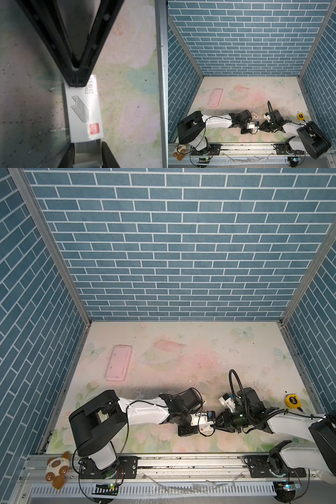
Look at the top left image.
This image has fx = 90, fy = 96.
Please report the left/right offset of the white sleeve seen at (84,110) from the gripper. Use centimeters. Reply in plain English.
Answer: 0.2 centimeters to the left.
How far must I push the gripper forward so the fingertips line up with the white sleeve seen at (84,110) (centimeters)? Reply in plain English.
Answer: About 0.7 centimeters, forward only.
